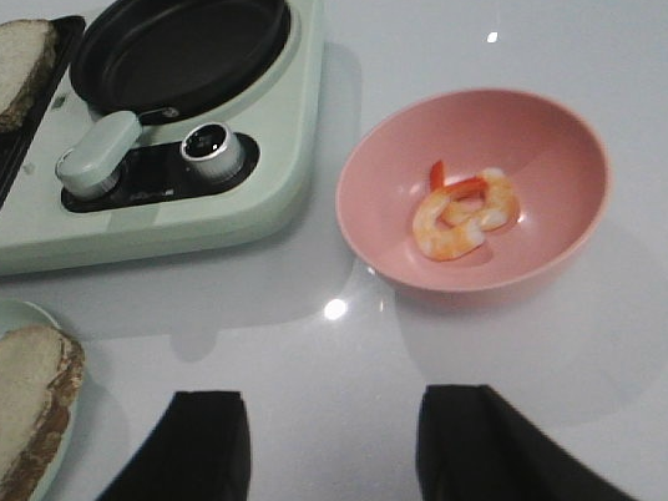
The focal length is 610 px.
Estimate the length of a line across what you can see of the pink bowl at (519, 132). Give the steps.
Actual size ≈ 12.8 cm
Edge pixels: (338, 188), (607, 194)
Apparent size = √((607 - 338)² + (194 - 188)²) = 269 px
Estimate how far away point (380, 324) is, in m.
0.340
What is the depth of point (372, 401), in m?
0.317
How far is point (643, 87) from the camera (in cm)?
37.7
